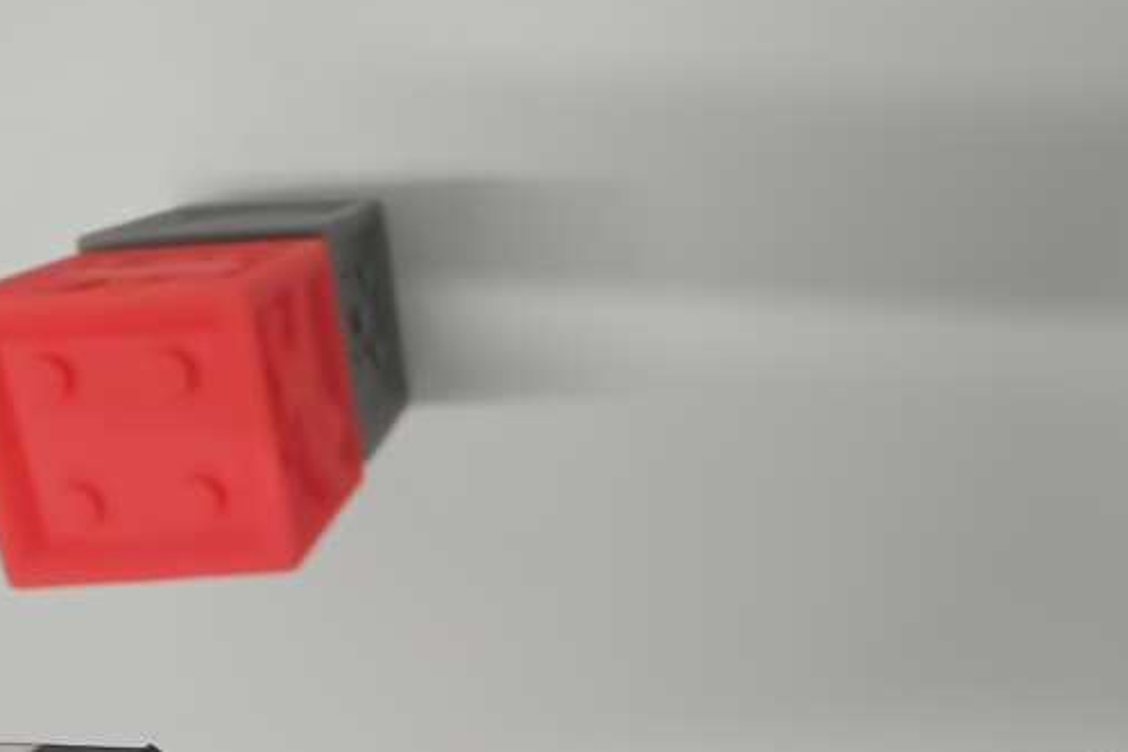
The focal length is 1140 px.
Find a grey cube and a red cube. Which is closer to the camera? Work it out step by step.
Grey cube: pixel (349, 223), depth ≈ 26.9 cm
Red cube: pixel (159, 397), depth ≈ 20.4 cm
Compare the depths: 20.4 < 26.9
Answer: red cube
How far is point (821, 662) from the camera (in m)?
0.333
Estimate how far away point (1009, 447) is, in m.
0.312
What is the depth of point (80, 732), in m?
0.345
